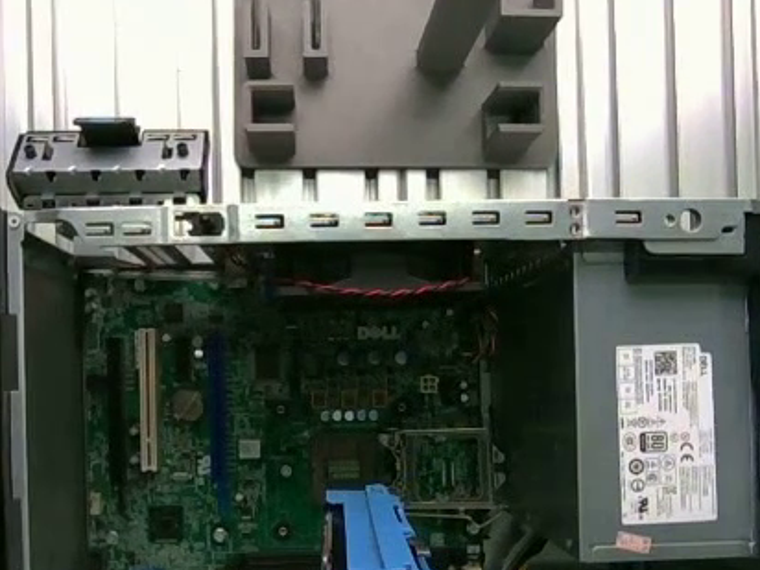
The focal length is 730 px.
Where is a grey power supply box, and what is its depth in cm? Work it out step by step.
Position in the image: (663, 410)
Edge pixels: (631, 246), (631, 556)
Span in pixels = 556 − 246 = 310 px
Real span ≈ 13.3 cm
Depth = focal length × real span / span in pixels = 730 × 13.3 / 310 = 31.3 cm
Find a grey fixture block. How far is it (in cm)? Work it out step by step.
Position in the image: (393, 47)
Edge pixels: (235, 44), (554, 44)
Span in pixels = 554 − 235 = 319 px
Real span ≈ 20.6 cm
Depth = focal length × real span / span in pixels = 730 × 20.6 / 319 = 47.1 cm
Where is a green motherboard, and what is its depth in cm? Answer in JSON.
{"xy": [281, 436], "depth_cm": 45.0}
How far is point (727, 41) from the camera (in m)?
0.481
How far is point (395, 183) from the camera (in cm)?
47.2
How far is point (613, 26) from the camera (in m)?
0.479
